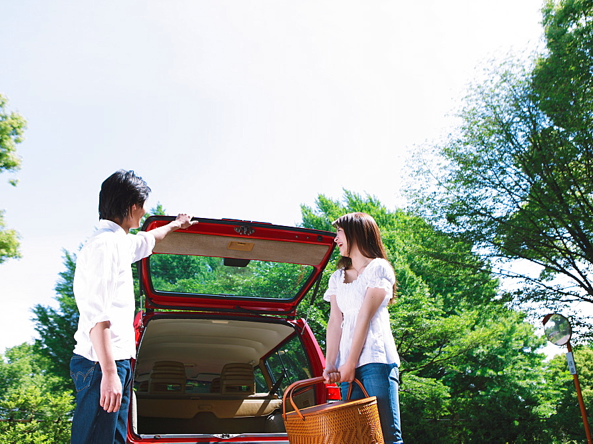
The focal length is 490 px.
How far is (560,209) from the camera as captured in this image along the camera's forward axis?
1187cm

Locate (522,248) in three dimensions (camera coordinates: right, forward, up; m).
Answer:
(5.79, 12.77, -0.68)

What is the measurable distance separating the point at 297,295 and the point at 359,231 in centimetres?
166

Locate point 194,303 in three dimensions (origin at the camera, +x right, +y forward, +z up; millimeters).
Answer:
(-817, 3914, -650)

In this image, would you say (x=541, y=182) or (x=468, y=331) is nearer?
(x=541, y=182)

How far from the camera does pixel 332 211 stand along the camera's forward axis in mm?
21123

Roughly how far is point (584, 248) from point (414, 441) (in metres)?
6.19

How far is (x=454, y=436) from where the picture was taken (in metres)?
10.8

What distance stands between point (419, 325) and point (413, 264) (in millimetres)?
3259

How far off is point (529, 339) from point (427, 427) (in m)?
11.3

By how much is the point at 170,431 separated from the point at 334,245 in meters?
2.50

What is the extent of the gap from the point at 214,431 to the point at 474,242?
1049cm

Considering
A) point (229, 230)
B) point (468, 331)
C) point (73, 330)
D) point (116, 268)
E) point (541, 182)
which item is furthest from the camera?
point (73, 330)

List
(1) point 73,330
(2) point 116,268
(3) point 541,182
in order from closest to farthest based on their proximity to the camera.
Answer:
(2) point 116,268 → (3) point 541,182 → (1) point 73,330

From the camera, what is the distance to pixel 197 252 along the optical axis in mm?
3677

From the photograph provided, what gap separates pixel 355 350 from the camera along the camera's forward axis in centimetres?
236

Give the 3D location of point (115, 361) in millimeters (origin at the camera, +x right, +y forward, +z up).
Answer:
(-737, 1993, -567)

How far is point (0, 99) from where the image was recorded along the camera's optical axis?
52.3 feet

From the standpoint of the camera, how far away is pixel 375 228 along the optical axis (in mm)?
2666

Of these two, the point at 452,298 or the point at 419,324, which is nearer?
the point at 419,324

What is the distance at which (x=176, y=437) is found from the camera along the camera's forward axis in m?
2.79

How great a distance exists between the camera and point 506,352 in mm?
17929
